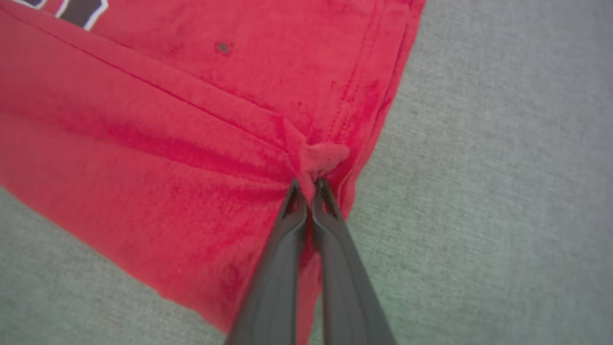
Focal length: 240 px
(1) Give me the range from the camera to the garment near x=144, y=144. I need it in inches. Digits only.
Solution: 4.0
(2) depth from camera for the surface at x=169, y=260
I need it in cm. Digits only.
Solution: 9.5
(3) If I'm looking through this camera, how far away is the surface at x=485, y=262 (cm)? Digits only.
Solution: 10.5
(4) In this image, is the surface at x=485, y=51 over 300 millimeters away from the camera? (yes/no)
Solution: no
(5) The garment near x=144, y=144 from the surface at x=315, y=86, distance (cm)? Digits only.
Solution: 8.0
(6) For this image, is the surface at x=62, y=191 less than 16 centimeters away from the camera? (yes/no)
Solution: yes
